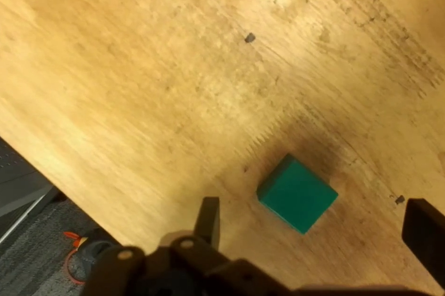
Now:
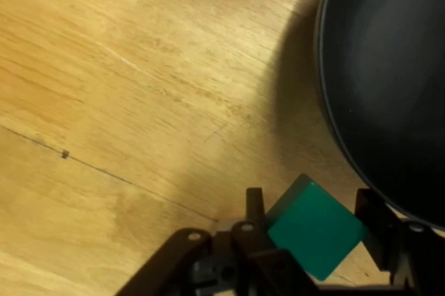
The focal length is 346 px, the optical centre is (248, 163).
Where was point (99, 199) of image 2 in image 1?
out of view
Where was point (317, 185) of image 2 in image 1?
moved
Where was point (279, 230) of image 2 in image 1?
moved
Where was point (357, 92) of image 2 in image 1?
out of view
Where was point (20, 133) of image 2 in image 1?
out of view
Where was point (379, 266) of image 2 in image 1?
on the gripper
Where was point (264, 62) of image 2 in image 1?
out of view
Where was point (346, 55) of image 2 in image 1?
out of view
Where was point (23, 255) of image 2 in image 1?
out of view
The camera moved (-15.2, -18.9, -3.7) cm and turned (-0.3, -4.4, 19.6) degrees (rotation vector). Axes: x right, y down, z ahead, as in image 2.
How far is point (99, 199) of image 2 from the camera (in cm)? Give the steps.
Match in image 1: out of view, so can't triangulate
Estimated depth ≈ 22.1 cm
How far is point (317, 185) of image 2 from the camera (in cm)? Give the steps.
Match in image 1: it moved, so can't triangulate
Estimated depth ≈ 15.3 cm
